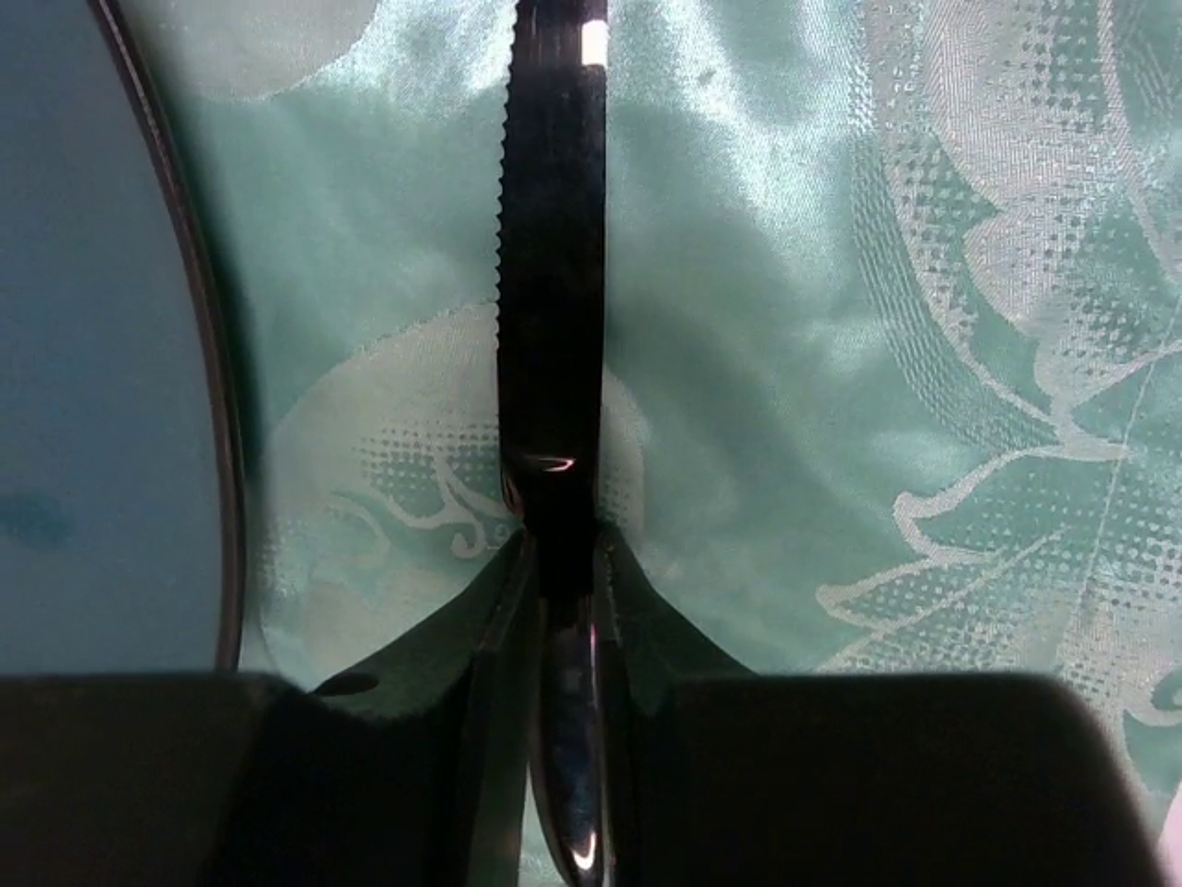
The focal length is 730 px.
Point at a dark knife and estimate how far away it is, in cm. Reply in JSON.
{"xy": [551, 278], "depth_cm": 12.7}
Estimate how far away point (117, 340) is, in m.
0.15
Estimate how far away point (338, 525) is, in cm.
15.4
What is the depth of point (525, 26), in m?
0.12
